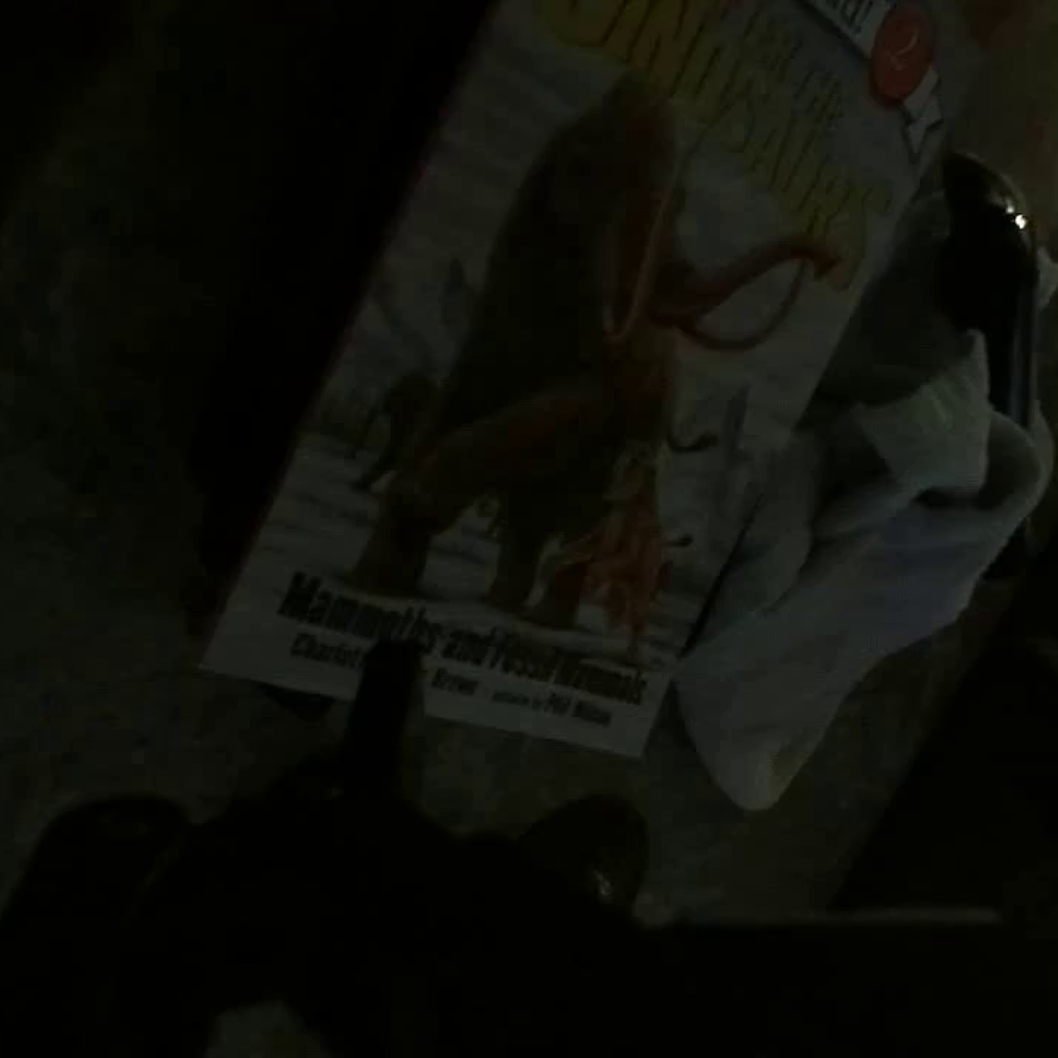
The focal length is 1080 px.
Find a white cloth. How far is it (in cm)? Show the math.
Pixel: (870, 548)
Opposite edges: (685, 721), (992, 409)
Span in the image = √((992 - 685)² + (721 - 409)²) = 438 px
True span ≈ 16.1 cm
Depth = focal length · true span / span in the image = 1080 · 16.1 / 438 = 39.7 cm
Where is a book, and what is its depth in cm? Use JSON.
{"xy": [681, 152], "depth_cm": 24.9}
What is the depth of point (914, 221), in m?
0.377
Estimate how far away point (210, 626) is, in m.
0.218
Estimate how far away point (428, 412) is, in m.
0.230
